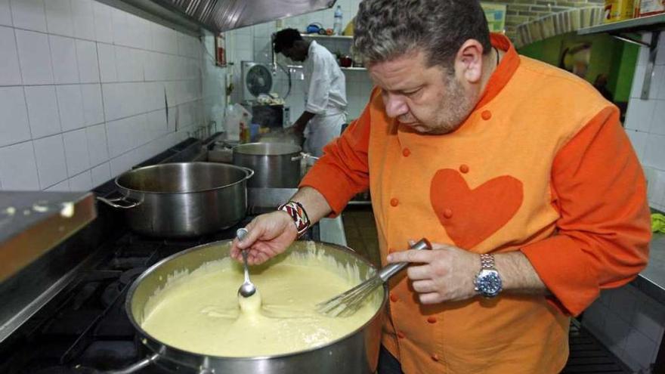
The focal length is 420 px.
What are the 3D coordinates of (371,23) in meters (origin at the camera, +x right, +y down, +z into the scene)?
(0.07, -0.30, 0.78)

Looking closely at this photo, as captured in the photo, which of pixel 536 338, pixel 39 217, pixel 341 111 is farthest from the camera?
pixel 341 111

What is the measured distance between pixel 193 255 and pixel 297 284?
0.27 metres

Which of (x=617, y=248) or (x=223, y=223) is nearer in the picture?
(x=617, y=248)

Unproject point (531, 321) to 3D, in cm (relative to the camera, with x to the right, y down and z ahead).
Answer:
(44, 30, 93)

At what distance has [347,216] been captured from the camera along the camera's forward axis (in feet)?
15.2

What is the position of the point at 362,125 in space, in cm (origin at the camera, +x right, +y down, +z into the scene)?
(8, -17, 117)

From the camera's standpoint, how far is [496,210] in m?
0.86

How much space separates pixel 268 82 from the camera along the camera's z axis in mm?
4422

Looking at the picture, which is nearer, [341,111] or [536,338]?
[536,338]

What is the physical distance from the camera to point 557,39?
16.0ft

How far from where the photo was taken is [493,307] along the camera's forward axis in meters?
0.91

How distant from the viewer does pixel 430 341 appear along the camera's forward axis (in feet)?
3.21

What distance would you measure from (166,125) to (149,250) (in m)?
1.08

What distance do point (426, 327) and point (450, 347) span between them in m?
0.06

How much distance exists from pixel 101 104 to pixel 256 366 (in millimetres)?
1267

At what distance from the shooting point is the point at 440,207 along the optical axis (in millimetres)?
916

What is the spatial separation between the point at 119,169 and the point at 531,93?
1.42 m

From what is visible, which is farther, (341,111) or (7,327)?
(341,111)

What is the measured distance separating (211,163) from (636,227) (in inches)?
53.2

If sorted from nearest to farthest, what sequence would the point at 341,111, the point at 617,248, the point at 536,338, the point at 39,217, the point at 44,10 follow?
1. the point at 39,217
2. the point at 617,248
3. the point at 536,338
4. the point at 44,10
5. the point at 341,111

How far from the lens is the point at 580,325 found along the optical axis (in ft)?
7.48

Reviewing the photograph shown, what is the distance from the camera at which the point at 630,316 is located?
6.56ft
